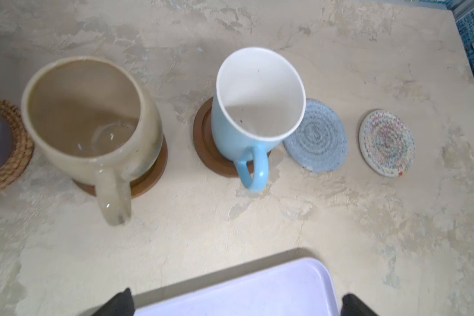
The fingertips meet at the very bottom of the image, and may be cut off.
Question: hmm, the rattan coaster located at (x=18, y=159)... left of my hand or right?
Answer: left

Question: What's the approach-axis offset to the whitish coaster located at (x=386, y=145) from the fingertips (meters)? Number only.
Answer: 0.270

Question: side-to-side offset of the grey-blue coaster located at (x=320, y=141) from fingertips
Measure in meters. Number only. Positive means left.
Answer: -0.129

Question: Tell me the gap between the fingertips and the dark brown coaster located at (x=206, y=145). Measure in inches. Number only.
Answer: 8.2

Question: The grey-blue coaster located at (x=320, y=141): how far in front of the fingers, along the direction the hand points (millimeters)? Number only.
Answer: 248

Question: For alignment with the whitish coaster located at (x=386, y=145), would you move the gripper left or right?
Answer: right

